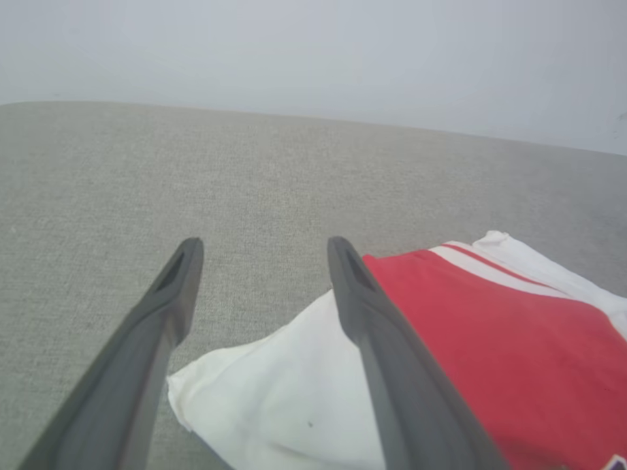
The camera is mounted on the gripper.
> Relative to the point at (407, 179), how far back does the point at (110, 72) sit?
Options: 24.6 cm | 16.2 cm | 10.7 cm
16.2 cm
> distance camera the point at (296, 230)
Options: 36.1 cm | 25.0 cm
25.0 cm
> please estimate depth for the point at (115, 291)
Options: 12.6 cm | 40.9 cm | 18.7 cm | 27.6 cm
18.7 cm
